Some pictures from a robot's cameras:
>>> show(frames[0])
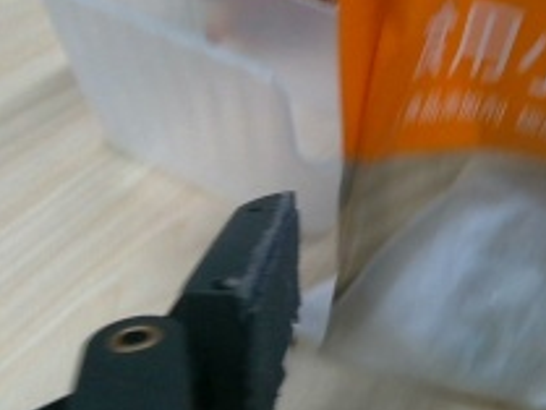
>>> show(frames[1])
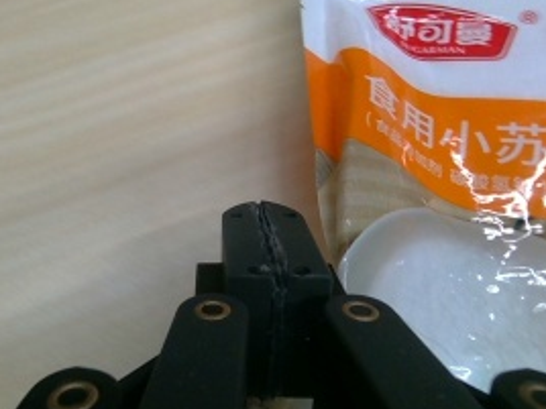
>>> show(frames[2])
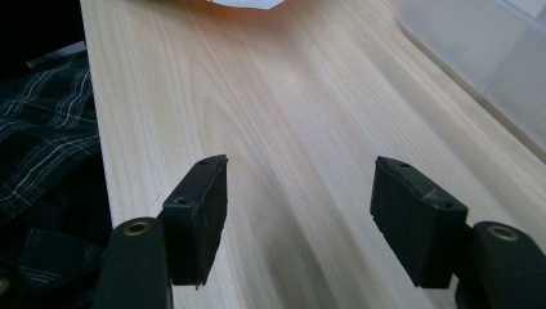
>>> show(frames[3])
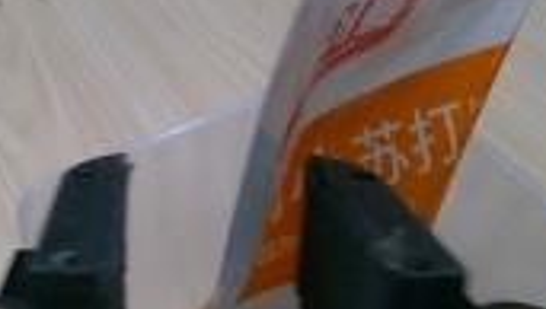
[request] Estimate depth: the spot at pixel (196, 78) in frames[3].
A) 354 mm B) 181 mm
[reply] A
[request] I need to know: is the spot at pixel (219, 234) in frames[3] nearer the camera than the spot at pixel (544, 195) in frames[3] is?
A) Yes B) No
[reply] B
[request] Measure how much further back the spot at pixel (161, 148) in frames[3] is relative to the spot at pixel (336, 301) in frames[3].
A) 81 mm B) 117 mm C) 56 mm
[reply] B
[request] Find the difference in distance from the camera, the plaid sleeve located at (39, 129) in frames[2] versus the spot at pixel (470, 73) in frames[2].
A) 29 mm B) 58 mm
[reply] B
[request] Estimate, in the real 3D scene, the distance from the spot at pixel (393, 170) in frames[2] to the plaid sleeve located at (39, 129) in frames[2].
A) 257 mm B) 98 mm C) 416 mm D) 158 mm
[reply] A
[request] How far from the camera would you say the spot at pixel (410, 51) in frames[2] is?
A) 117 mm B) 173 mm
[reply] B
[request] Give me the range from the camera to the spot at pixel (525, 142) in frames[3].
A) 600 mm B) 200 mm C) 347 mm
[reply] C
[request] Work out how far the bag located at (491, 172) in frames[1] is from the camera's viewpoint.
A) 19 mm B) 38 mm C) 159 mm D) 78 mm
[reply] C
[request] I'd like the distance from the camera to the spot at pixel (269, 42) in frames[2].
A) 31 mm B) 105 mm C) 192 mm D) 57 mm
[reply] C
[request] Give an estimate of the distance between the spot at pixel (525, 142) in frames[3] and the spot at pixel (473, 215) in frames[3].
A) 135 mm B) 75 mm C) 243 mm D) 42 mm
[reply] A
